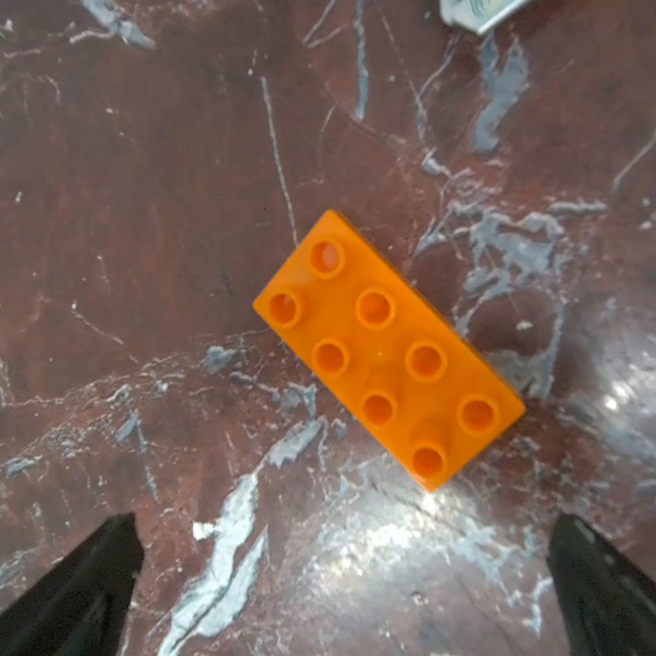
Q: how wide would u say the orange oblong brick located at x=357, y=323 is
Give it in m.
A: about 0.031 metres
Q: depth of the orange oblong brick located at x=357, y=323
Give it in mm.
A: about 102 millimetres
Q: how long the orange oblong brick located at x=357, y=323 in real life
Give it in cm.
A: about 6.2 centimetres
